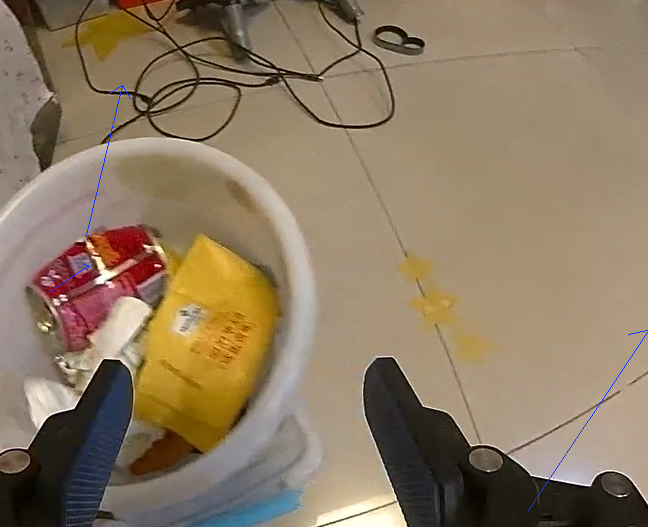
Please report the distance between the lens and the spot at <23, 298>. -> approx. 23.6 cm
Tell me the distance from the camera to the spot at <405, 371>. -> approx. 49.7 cm
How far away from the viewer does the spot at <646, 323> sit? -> approx. 54.1 cm
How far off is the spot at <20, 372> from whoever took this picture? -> approx. 22.4 cm
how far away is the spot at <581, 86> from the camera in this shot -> approx. 75.4 cm
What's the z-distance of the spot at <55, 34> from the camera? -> approx. 73.9 cm
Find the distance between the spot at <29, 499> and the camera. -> approx. 6.1 cm
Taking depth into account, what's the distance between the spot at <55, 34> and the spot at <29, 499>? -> approx. 95.8 cm
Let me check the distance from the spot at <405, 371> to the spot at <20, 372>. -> approx. 37.9 cm
